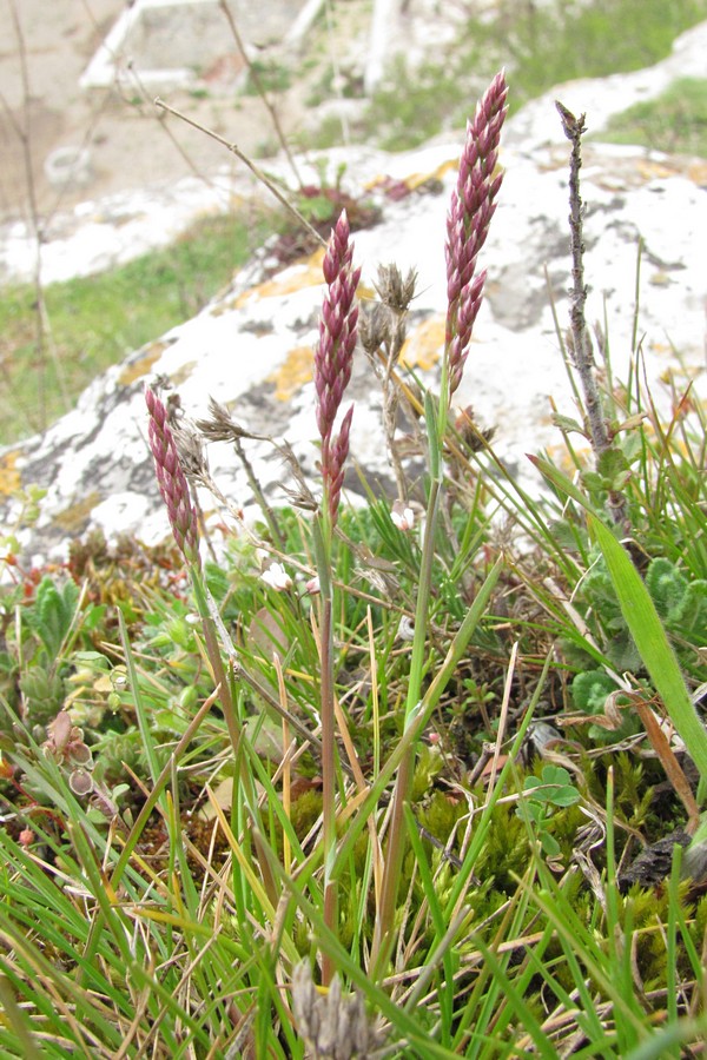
Which of the dry brown stick seen at (580, 302) and the slender green stem seen at (410, 757) is the camera farther from? The dry brown stick.
Along its longest axis, how long is the slender green stem seen at (410, 757)? A rough figure will do. Say it as you would aloud. Eight centimetres.
From the camera, how far is the pink flower spike seen at (470, 224)? A rough figure will do. Say it as you would aloud. Sixteen centimetres.
Actual length of the pink flower spike seen at (470, 224), please. A rough figure will do. Say it as you would aloud. Five centimetres.
